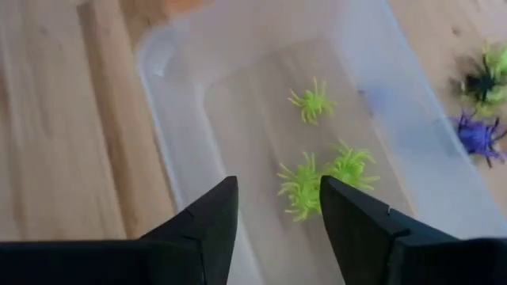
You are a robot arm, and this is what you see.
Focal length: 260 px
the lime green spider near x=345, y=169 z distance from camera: 171 mm
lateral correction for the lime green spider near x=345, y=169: Right
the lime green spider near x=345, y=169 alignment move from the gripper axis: Right 48 mm / down 21 mm
